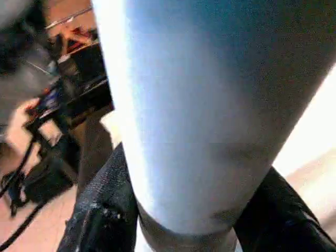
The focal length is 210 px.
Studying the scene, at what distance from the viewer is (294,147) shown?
0.263 m
